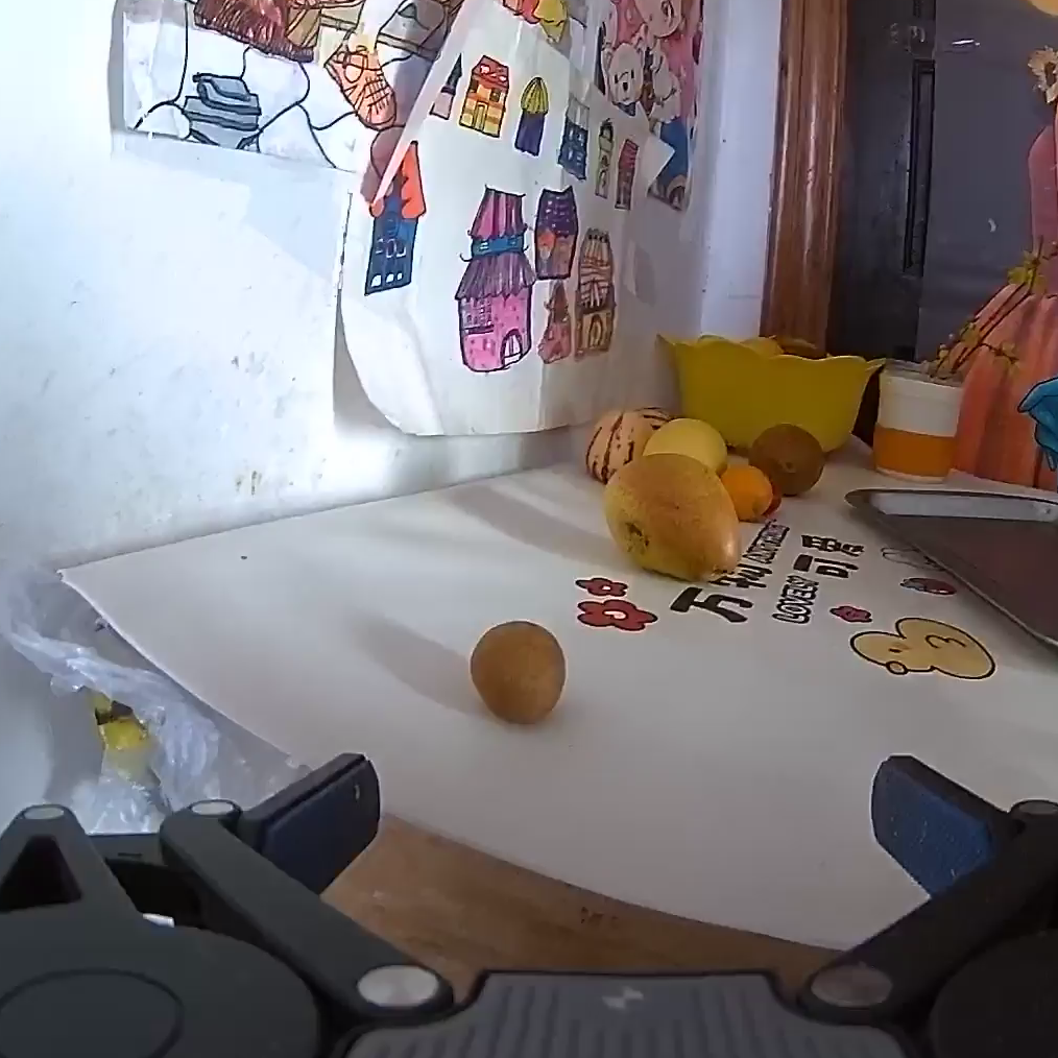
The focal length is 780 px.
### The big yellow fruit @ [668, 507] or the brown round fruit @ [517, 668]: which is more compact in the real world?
brown round fruit

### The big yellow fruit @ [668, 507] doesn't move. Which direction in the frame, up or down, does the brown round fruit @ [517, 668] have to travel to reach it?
up

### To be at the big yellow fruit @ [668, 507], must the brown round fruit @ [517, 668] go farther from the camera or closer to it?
farther

